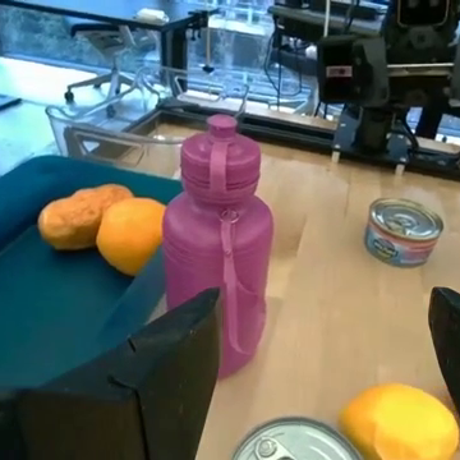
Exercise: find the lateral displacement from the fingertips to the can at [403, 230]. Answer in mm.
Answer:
121 mm right
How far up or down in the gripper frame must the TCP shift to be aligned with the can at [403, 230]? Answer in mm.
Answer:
97 mm down
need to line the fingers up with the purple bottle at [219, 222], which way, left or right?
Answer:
left
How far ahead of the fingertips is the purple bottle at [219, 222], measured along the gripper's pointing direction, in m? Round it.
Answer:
around 0.14 m
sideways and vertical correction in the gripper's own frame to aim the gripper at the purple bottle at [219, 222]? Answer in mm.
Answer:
49 mm left, 23 mm down
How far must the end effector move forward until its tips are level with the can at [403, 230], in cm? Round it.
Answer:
around 34 cm
